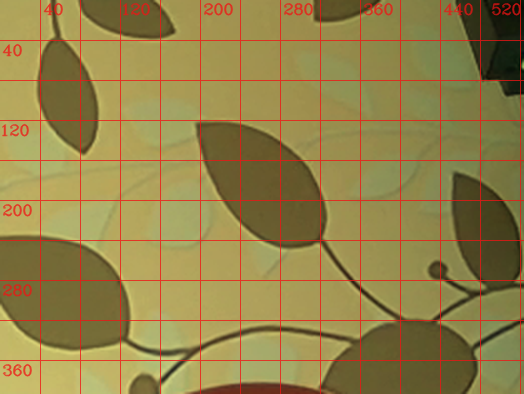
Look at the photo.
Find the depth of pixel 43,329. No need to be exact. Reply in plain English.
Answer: Pixel 43,329 lies at roughly 0.67 m from the camera.
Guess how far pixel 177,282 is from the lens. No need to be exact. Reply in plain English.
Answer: Relative to the camera, pixel 177,282 sits at a depth of 0.68 m.
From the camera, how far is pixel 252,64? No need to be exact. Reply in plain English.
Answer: The depth of pixel 252,64 is 0.73 m.
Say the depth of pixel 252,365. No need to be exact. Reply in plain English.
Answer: The distance from the camera to pixel 252,365 is 0.67 m.
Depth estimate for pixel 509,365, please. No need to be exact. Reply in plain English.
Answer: From the viewpoint of this photo, pixel 509,365 is 0.67 m away.
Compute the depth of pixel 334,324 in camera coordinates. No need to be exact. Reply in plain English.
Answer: The camera is separated from pixel 334,324 by 0.68 m.
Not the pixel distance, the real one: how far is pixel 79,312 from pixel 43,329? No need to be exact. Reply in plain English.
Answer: Pixel 43,329 lies at a distance from pixel 79,312 of about 0.03 m.
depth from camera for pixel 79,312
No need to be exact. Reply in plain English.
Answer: The camera is separated from pixel 79,312 by 0.67 m.
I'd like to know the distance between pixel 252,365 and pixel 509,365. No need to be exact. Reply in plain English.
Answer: Going straight from pixel 252,365 to pixel 509,365 covers 0.22 m.
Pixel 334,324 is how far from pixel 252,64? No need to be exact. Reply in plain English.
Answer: The straight-line distance between pixel 252,64 and pixel 334,324 is 0.25 m.
